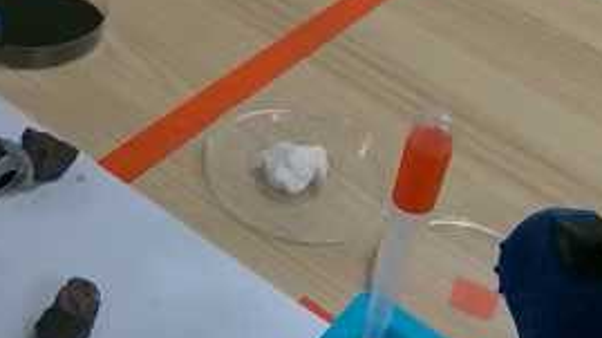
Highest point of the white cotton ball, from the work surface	1.6 cm.
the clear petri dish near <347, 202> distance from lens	42.3 cm.
